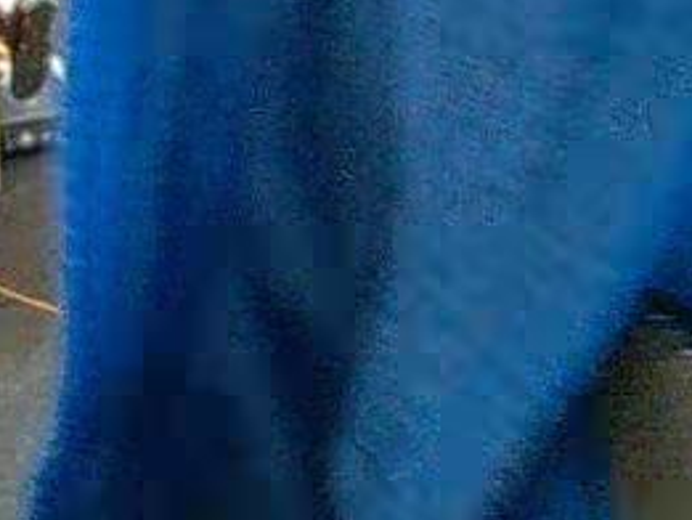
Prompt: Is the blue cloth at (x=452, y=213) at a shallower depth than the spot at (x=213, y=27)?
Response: yep

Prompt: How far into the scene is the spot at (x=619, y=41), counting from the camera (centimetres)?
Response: 8.5 centimetres

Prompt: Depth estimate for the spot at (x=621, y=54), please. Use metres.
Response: 0.085 metres

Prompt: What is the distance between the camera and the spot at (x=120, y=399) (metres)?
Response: 0.135 metres

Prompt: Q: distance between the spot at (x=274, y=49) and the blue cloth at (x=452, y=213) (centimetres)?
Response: 3.4 centimetres

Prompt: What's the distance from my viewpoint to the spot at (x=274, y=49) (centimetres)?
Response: 11.9 centimetres

